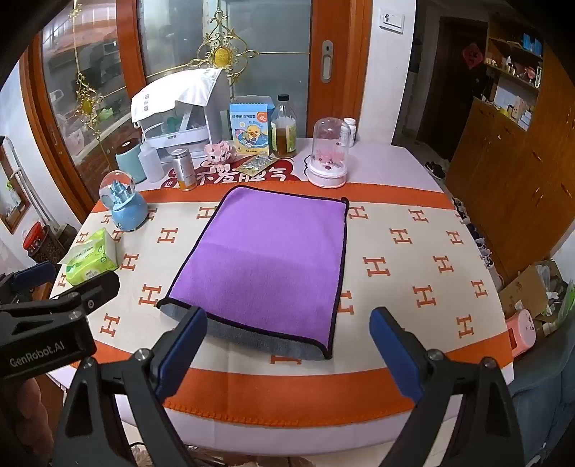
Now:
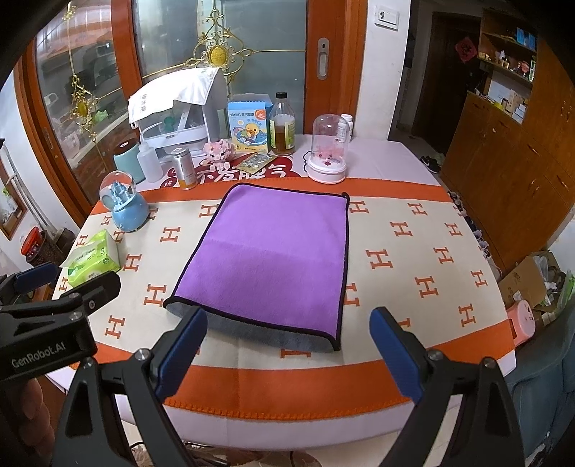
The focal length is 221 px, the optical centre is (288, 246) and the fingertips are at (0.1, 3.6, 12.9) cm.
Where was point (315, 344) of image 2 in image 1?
[306, 352]
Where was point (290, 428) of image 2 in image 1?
[278, 434]
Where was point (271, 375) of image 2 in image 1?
[261, 381]
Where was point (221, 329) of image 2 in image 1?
[213, 332]
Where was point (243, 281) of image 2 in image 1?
[237, 284]
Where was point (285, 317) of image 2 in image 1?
[276, 323]
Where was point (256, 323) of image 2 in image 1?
[246, 328]
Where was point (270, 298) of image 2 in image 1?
[263, 302]
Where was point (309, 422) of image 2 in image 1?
[296, 429]
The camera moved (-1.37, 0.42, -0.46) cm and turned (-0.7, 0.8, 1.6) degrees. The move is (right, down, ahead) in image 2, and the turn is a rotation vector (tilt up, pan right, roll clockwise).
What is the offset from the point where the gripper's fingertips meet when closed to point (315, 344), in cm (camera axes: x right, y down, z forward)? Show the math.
In image 1: (306, 352)
Lens distortion: small
Without the rotation = (306, 352) rotated by (0.7, -0.8, -1.6) degrees = (306, 348)
Disparity in x = 306 - 315 = -9 px, too small to triangulate
Depth ≈ 29.0 cm
Right of the camera ≈ 3.9 cm
Down from the camera ≈ 14.0 cm
From the fingertips = (right, down, depth) - fingertips = (3.9, 14.0, 29.0) - (0.1, 3.6, 12.9) = (3.8, 10.4, 16.1) cm
Between the fingers? no
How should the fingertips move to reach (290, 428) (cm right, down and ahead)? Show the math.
In image 1: (278, 434)
Lens distortion: too large to triangulate
Depth ≈ 22.9 cm
Right of the camera ≈ 0.4 cm
Down from the camera ≈ 25.3 cm
From the fingertips = (right, down, depth) - fingertips = (0.4, 25.3, 22.9) - (0.1, 3.6, 12.9) = (0.3, 21.7, 10.0) cm
Between the fingers? no
